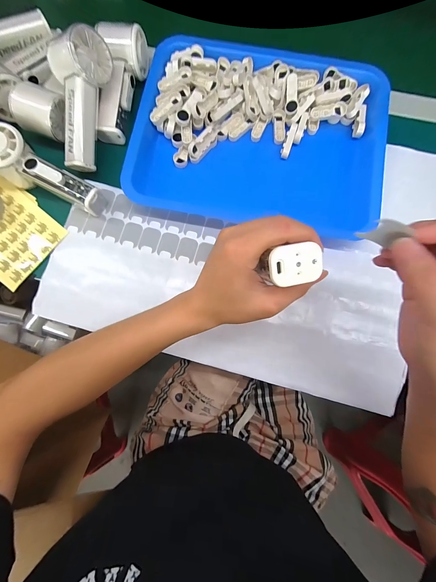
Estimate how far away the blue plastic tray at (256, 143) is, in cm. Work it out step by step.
Endpoints: (136, 118), (385, 157)
Physical size ≈ 35.5 cm
Size in pixels = sqrt((385 - 136)^2 + (157 - 118)^2) = 252 px
Focal length ≈ 250 px
Distance = focal length * physical size / size in pixels = 250 * 35.5 / 252 = 35.2 cm
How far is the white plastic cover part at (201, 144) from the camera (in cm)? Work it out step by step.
Endpoints: (218, 129), (189, 159)
Physical size ≈ 5.7 cm
Size in pixels = sqrt((218 - 189)^2 + (159 - 129)^2) = 42 px
Distance = focal length * physical size / size in pixels = 250 * 5.7 / 42 = 33.9 cm
